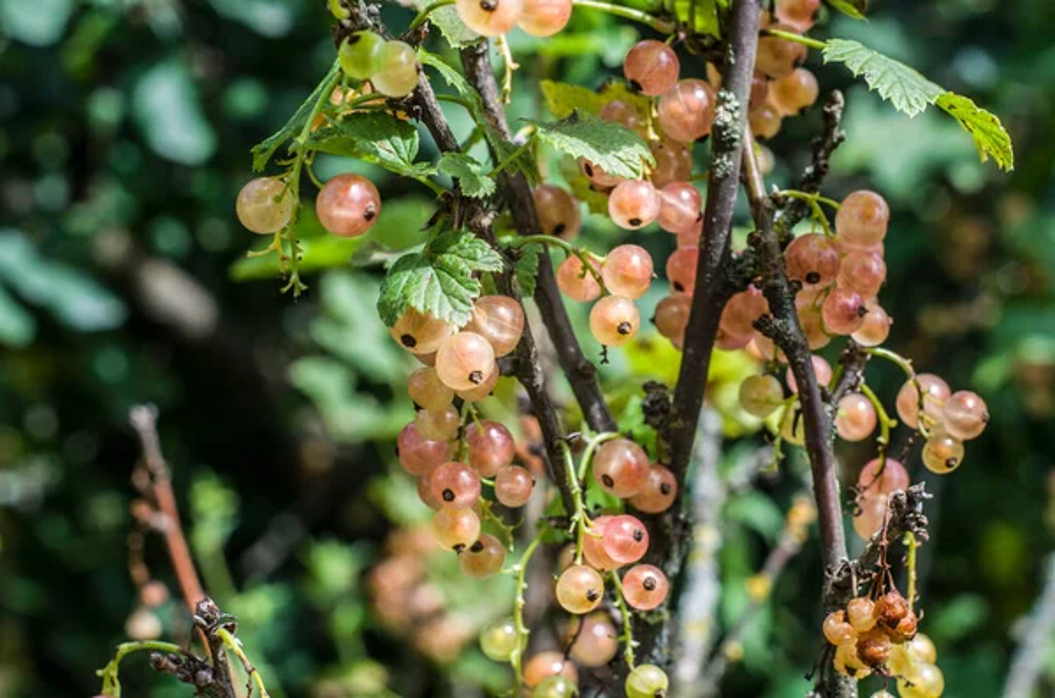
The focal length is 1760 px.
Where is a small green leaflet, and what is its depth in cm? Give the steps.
Location: (922, 97)
Endpoints: (827, 43), (1013, 150)
Size in the image = √((1013 - 827)² + (150 - 43)²) = 215 px
Physical size ≈ 3.2 cm
Depth = focal length × physical size / size in the image = 1760 × 3.2 / 215 = 26.2 cm
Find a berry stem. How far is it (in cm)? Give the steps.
Location: (625, 621)
Endpoints: (616, 572), (632, 670)
Size in the image = √((632 - 616)² + (670 - 572)²) = 99 px
Physical size ≈ 1.5 cm
Depth = focal length × physical size / size in the image = 1760 × 1.5 / 99 = 26.7 cm
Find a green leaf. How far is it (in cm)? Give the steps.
Location: (438, 278)
Endpoints: (378, 310), (493, 250)
Size in the image = √((493 - 378)² + (310 - 250)²) = 130 px
Physical size ≈ 1.7 cm
Depth = focal length × physical size / size in the image = 1760 × 1.7 / 130 = 23.0 cm
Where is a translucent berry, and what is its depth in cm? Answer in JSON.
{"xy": [686, 111], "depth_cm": 26.6}
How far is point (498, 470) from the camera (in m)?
0.268
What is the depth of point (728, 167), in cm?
26.0
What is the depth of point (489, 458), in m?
0.263
